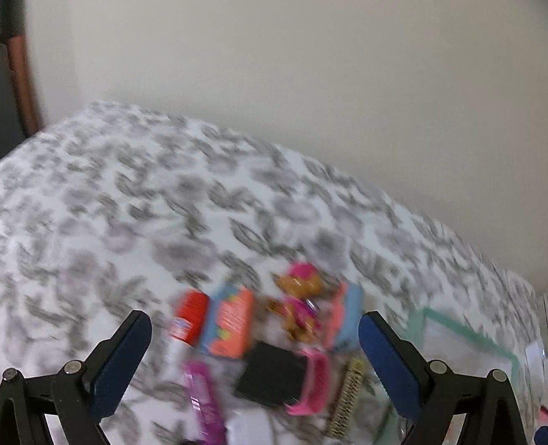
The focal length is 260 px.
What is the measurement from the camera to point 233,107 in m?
0.470

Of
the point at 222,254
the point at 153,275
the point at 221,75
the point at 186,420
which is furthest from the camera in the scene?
the point at 221,75

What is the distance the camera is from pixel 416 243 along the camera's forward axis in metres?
0.351

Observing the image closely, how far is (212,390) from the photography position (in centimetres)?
18.0

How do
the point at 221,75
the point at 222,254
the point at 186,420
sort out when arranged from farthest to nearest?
the point at 221,75, the point at 222,254, the point at 186,420

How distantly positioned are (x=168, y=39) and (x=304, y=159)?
1.318ft

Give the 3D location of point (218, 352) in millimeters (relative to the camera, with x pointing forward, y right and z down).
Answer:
(190, -45, 108)

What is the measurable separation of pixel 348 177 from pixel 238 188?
0.195 m

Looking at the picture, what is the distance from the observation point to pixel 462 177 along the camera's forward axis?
1.178ft

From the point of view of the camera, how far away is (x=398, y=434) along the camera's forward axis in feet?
0.542

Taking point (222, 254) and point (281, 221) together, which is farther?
point (281, 221)

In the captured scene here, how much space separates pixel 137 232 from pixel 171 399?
19.5 centimetres

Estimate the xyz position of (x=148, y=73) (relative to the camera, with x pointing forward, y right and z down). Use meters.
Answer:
(0.485, -0.292, -0.369)

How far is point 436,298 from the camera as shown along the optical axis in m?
0.288

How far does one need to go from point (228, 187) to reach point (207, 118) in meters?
0.242

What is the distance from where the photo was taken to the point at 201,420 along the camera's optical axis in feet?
0.504

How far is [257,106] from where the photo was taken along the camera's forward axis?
17.74 inches

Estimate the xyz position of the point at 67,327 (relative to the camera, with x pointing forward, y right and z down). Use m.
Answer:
(0.180, -0.210, 0.104)

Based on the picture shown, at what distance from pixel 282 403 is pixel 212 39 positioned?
0.562m

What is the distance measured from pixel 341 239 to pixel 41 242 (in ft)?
1.307

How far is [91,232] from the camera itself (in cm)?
26.3

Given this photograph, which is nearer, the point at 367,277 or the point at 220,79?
the point at 367,277
